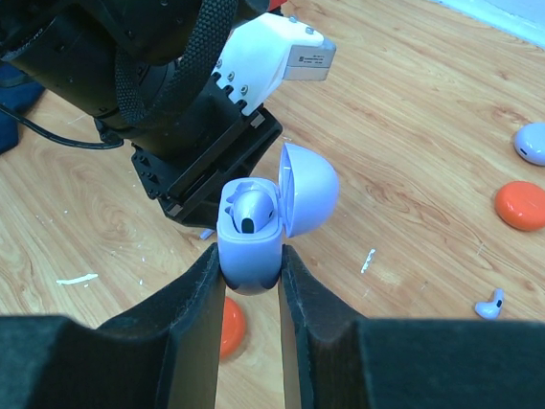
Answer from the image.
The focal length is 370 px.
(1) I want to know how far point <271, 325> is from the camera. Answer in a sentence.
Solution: Measured from the camera, point <271, 325> is 29.5 centimetres away.
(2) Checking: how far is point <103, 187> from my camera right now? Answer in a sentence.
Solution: In camera coordinates, point <103, 187> has a depth of 36.4 centimetres.
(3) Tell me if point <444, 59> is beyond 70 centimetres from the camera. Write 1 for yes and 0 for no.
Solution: 0
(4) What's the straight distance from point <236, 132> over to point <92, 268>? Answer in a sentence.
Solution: The 3D distance between point <236, 132> and point <92, 268> comes to 18.6 centimetres.
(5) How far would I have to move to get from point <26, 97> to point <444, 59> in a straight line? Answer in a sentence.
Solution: Point <444, 59> lies at a distance from point <26, 97> of about 50.6 centimetres.
